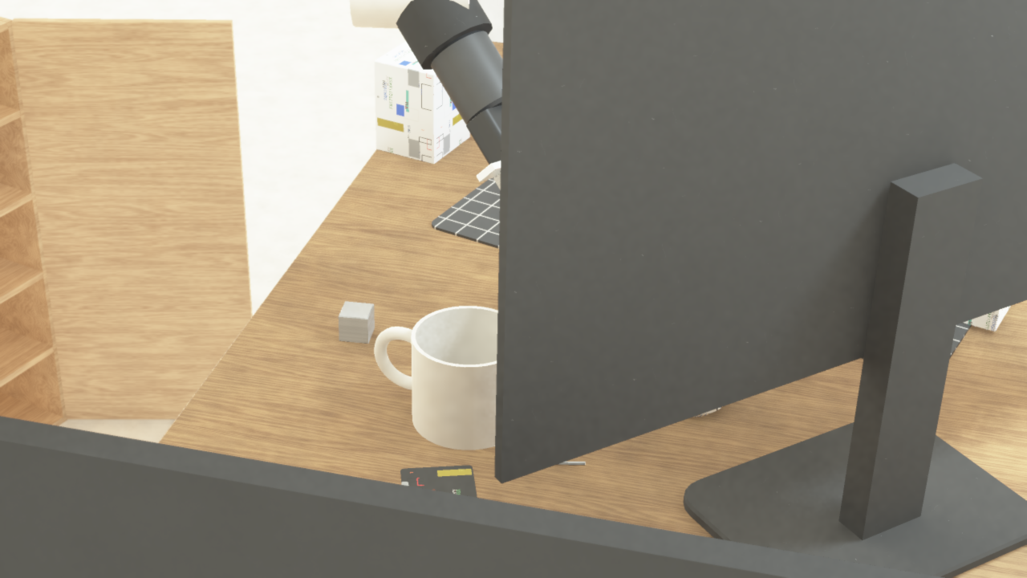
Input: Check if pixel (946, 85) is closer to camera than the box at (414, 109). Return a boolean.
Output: true
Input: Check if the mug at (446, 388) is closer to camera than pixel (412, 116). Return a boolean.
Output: true
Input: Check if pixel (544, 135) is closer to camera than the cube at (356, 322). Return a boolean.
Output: true
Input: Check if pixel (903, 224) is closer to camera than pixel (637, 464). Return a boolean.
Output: true
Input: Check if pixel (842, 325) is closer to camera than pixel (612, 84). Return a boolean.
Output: false
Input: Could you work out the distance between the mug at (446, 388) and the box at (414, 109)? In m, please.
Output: 0.498 m
